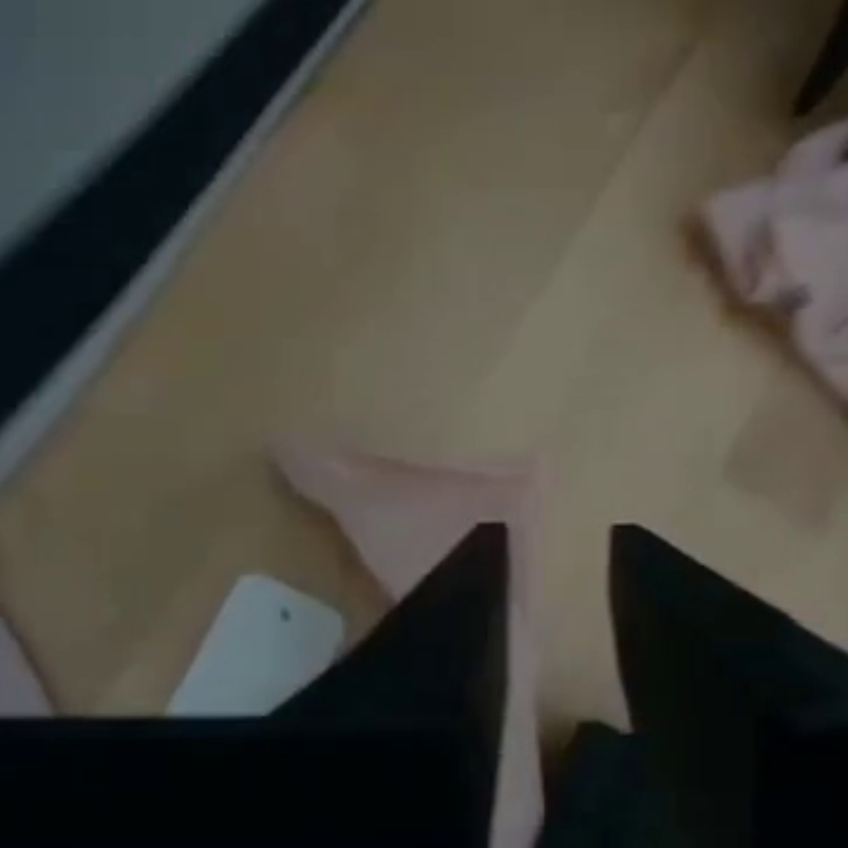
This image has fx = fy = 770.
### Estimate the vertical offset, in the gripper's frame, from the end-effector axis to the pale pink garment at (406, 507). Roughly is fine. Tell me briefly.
It's 2 inches down in the gripper's frame.

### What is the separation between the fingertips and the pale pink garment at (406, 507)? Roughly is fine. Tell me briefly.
6 inches in a straight line.

